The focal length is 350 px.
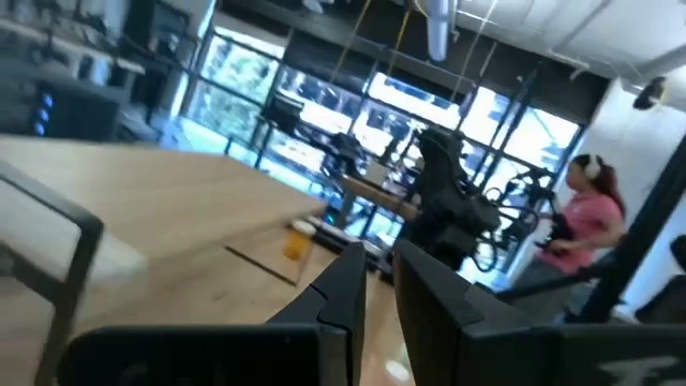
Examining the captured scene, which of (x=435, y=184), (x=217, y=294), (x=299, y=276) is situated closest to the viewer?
(x=217, y=294)

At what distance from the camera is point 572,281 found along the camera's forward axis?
26.58 inches

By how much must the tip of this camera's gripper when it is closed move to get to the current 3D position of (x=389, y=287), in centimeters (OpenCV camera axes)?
(7.9, 17.1, 61.3)

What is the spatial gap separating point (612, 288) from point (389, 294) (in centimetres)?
42.2

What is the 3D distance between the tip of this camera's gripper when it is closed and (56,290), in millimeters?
157

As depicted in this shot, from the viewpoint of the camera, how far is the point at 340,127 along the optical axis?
4128 mm

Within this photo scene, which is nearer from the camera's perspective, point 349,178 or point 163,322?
point 163,322

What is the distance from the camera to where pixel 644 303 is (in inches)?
85.67

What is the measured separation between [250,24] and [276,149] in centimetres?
157.9

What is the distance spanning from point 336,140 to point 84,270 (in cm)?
404.1

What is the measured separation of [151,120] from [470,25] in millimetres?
3679

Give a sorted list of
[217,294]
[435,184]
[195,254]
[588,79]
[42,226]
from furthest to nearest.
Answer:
[588,79] > [435,184] > [217,294] > [195,254] > [42,226]

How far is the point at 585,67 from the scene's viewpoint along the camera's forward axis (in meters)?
3.62

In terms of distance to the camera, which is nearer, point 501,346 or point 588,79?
point 501,346

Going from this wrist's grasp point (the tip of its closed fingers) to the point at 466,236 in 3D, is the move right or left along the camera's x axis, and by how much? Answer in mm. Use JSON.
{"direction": "right", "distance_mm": 187}

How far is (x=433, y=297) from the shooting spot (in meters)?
0.07

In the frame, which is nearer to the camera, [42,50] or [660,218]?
[660,218]

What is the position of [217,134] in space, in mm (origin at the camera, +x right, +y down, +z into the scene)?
(-1641, -782, 4389)

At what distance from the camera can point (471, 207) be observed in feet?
1.97

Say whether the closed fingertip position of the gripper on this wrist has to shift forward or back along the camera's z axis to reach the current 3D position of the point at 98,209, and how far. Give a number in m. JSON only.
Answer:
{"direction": "forward", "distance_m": 0.116}

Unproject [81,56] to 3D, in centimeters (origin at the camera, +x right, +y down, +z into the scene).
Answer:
(-233.0, -123.3, 302.3)

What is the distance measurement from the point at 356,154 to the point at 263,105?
130.4cm

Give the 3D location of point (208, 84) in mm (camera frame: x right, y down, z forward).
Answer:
(-1740, -1413, 4354)

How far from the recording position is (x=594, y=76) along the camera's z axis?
3634 mm

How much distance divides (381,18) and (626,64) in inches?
100.75

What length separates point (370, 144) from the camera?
407.2 centimetres

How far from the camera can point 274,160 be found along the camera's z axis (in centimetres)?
430.6
